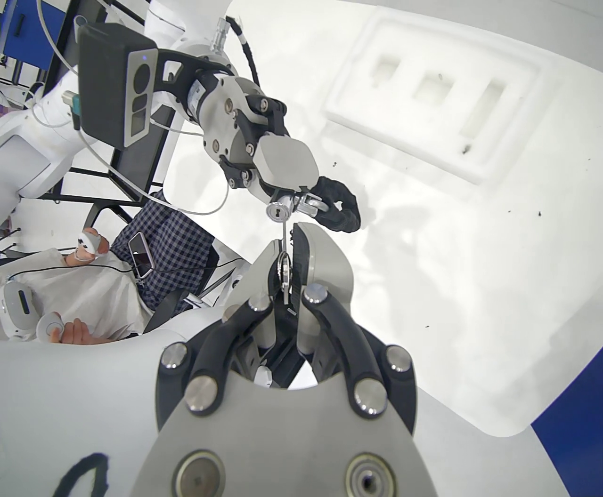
what depth is point [173, 362] at
(Unit: meters) Roughly is fine. ~0.07 metres
How far away from the viewer does the keyhole located at [278, 212] sit (meters)? Roughly is fine. ~0.17 metres
distance camera the white foam tray located at [405, 127]
(Unit: meters) Roughly is fine. ~0.38 metres
Depth reading at point [67, 267] (meters)? Roughly is fine. ~0.66 metres
please estimate depth for point [373, 372]
(Unit: meters) Roughly is fine. ~0.06 metres
